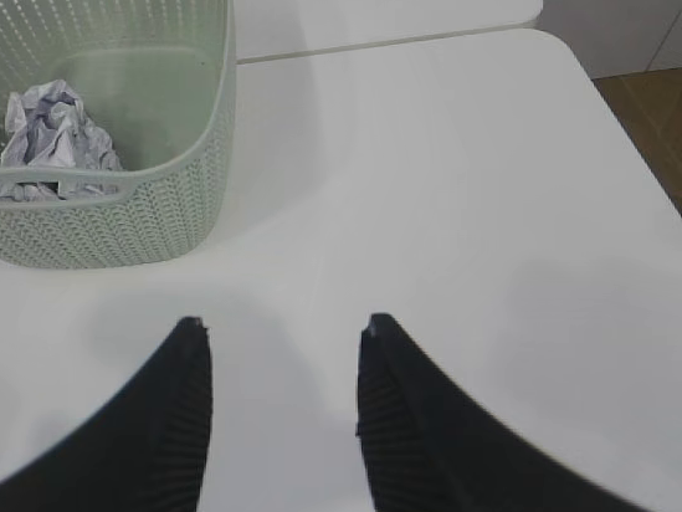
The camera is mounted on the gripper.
the sage green basket at (136, 218) lateral side = left
end effector to the sage green basket at (136, 218) axial = 14.7 cm
